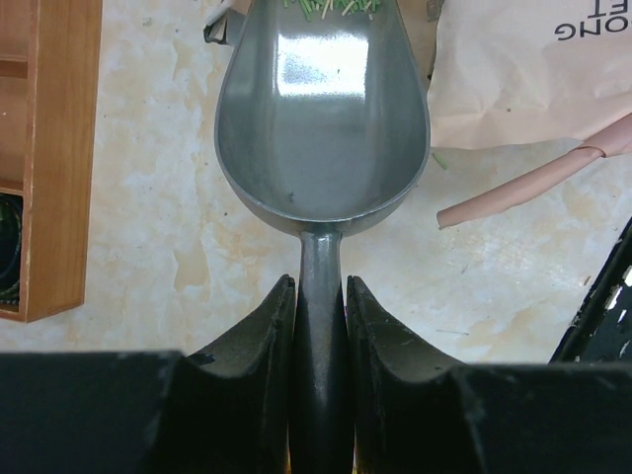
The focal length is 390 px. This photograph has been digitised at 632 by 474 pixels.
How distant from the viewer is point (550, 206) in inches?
8.99

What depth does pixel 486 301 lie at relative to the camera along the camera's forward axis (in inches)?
9.49

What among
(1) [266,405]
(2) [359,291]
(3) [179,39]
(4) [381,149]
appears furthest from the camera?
(3) [179,39]

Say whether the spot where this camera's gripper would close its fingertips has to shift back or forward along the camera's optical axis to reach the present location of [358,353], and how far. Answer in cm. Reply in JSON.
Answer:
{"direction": "back", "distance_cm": 4.5}

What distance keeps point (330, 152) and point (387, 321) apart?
9.3cm

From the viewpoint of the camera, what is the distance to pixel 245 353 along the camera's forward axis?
8.0 cm

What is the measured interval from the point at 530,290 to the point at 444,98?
138 mm

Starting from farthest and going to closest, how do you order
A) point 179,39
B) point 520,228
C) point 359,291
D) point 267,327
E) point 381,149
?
point 179,39, point 520,228, point 381,149, point 359,291, point 267,327

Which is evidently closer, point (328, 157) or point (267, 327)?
point (267, 327)

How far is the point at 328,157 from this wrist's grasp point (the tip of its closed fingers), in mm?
59

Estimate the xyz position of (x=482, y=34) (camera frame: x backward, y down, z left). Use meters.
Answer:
(-0.154, -0.082, -0.065)

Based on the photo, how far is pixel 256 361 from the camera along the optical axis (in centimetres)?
7.3

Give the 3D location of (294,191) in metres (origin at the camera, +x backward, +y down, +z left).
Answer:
(-0.168, -0.020, 0.011)

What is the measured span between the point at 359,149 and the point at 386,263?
101mm

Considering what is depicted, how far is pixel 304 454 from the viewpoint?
102 mm

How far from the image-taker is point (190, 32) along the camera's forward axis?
0.265 meters

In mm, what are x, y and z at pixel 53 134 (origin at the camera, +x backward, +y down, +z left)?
(-255, -69, 179)

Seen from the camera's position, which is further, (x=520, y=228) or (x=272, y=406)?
(x=520, y=228)

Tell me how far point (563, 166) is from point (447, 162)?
9.6 cm

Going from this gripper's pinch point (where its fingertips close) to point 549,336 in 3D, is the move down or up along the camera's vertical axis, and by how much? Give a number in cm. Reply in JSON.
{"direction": "down", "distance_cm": 4.2}

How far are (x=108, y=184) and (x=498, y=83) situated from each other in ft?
0.885

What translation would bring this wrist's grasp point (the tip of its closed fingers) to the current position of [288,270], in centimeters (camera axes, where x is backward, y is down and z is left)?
(-11.7, 0.3, 2.3)

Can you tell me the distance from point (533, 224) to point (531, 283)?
36 millimetres

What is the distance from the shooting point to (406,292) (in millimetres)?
251

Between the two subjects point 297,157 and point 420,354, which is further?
point 297,157

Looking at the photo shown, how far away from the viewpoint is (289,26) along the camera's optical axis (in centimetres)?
17.7

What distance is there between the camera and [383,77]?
0.171 meters
